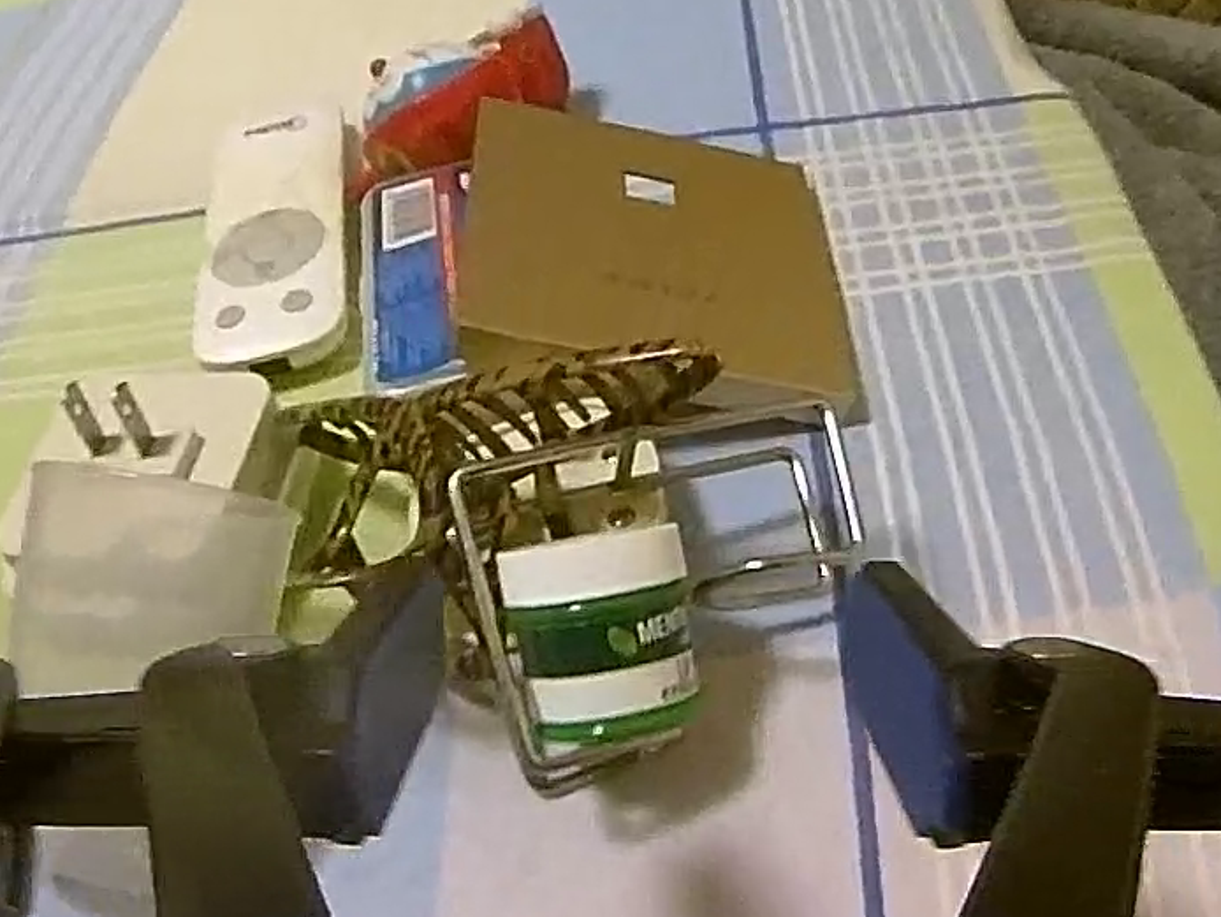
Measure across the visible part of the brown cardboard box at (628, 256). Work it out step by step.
Physical span ≈ 8.8 cm
Opposite edges: (463, 230), (840, 291)
Apparent span = √((840 - 463)² + (291 - 230)²) = 382 px
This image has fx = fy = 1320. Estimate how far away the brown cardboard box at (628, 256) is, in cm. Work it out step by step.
Distance = focal length × physical span / apparent span = 1320 × 8.8 / 382 = 30.4 cm
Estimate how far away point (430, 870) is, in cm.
21.4
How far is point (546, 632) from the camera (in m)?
0.21
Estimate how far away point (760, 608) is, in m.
0.25
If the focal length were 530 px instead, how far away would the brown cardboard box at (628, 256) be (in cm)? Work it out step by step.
Distance = focal length × physical span / apparent span = 530 × 8.8 / 382 = 12.2 cm
